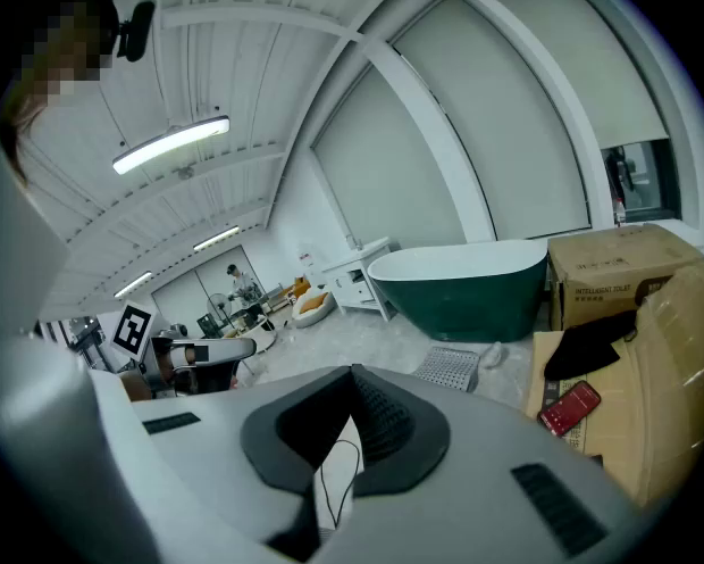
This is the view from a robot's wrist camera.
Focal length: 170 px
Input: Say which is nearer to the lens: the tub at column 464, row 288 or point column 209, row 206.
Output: the tub at column 464, row 288
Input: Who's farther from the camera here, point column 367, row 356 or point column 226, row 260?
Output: point column 226, row 260
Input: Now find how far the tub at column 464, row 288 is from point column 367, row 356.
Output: 98 centimetres
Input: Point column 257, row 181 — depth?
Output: 279 centimetres
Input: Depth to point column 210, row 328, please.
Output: 390 centimetres
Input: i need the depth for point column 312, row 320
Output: 271 centimetres
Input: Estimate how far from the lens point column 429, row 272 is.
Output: 146 centimetres
